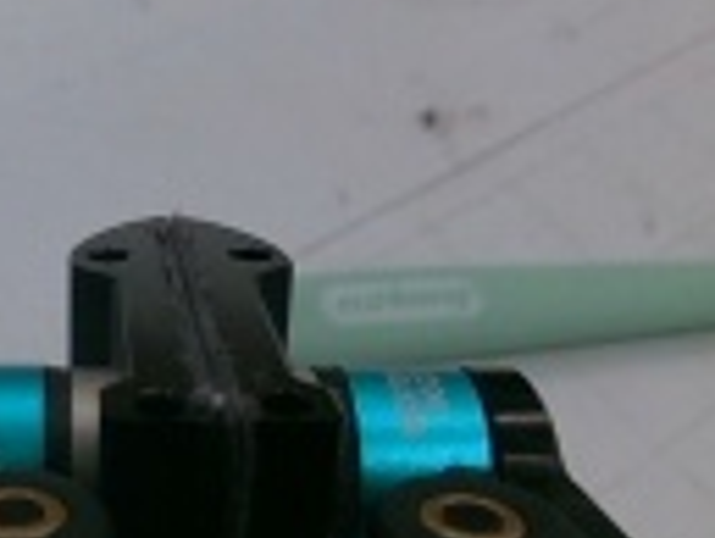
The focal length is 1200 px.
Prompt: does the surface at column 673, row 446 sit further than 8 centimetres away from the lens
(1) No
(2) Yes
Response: (2) Yes

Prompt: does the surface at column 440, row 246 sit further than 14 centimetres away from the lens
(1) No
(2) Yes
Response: (2) Yes

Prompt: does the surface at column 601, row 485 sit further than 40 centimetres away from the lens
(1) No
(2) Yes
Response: (1) No

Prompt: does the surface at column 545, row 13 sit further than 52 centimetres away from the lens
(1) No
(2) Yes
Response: (1) No

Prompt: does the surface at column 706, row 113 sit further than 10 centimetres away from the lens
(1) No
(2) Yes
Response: (2) Yes

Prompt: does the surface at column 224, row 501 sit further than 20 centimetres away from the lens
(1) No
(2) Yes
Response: (1) No

